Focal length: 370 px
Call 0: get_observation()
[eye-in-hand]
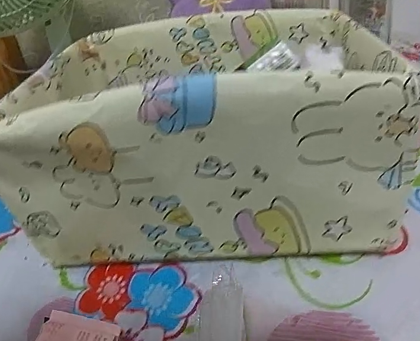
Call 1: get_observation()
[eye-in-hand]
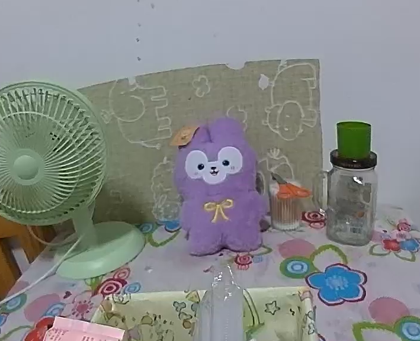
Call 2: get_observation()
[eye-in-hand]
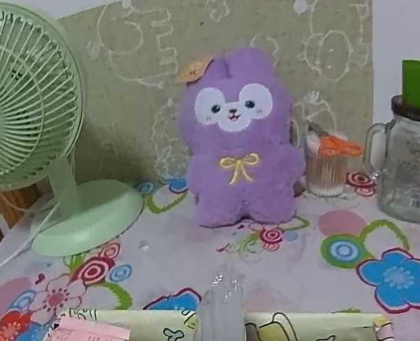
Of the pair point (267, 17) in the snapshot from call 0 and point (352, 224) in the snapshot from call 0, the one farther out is point (267, 17) in the snapshot from call 0.
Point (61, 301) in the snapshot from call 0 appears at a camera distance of 180 mm.
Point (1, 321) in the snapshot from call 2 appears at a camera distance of 336 mm.
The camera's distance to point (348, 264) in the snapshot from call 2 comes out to 342 mm.
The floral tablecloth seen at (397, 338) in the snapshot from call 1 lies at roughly 338 mm from the camera.
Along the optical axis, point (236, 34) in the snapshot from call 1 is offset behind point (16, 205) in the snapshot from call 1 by 125 mm.
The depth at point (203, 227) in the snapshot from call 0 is 167 mm.
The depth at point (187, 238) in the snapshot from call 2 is 422 mm.
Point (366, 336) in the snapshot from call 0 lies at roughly 140 mm from the camera.
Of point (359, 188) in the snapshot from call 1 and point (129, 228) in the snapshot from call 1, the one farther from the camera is point (129, 228) in the snapshot from call 1.
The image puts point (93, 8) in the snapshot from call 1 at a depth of 596 mm.
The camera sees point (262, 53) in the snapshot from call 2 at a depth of 463 mm.
